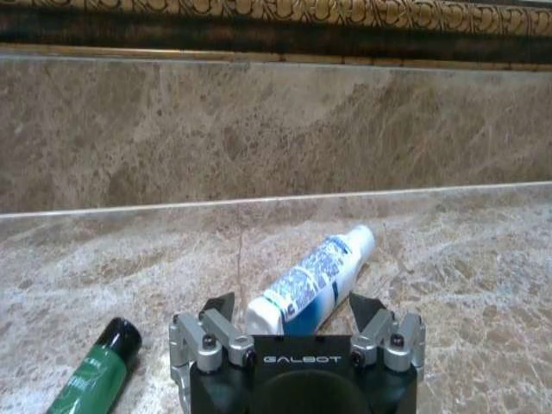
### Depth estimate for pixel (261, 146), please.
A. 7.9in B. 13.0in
B

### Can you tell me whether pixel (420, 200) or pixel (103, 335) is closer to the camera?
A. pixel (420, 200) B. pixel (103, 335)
B

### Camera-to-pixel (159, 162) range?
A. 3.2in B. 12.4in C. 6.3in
B

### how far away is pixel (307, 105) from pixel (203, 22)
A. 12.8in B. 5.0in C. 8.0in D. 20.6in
B

